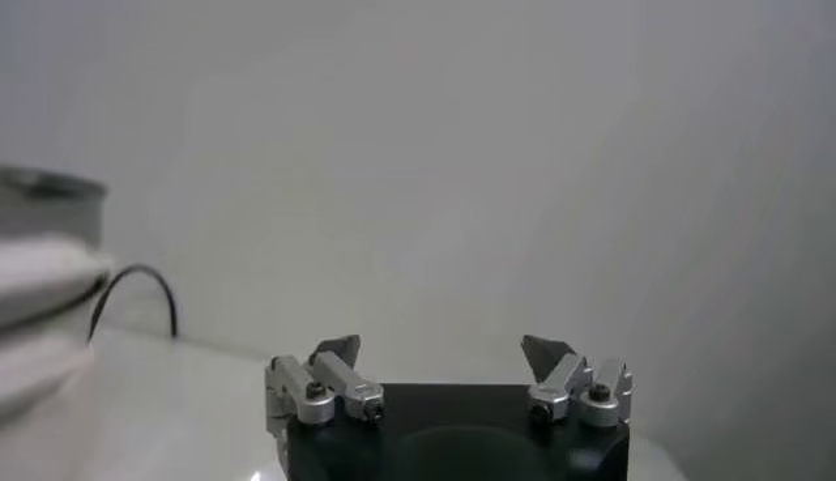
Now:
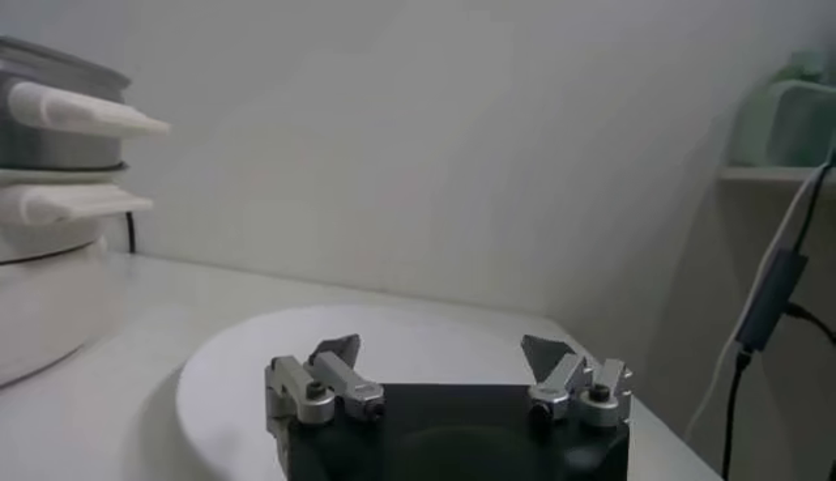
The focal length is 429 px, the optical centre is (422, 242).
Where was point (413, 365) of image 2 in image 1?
out of view
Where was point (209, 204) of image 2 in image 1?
[246, 292]
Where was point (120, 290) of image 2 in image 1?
[129, 408]
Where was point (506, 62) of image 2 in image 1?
[593, 114]
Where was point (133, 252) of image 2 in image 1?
[174, 337]
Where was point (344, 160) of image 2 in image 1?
[389, 242]
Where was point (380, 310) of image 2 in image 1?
hidden
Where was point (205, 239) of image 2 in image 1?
[242, 330]
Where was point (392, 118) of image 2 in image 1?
[446, 192]
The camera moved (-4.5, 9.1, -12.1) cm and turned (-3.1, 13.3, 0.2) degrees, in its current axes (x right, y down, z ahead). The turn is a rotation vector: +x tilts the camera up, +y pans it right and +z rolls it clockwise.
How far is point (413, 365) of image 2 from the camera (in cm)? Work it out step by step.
Match in image 1: out of view, so can't triangulate
Depth by eye ≈ 42.1 cm
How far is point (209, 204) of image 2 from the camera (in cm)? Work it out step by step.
Match in image 1: (246, 292)
Lens distortion: small
With the camera's turn undone = (246, 292) rotated by (3.1, -13.3, -0.2) degrees = (116, 275)
Disparity in x = 116 − 209 = -93 px
Pixels from centre = 116 − 422 = -306 px
Depth = (focal length × move right − pixels from centre × move ahead) ÷ disparity = (429 × (-4.5) − (-306) × (-12.1)) ÷ (-93) = (-1930.5 − 3702.6) ÷ (-93) = -5633.1 ÷ (-93) = 60.6 cm
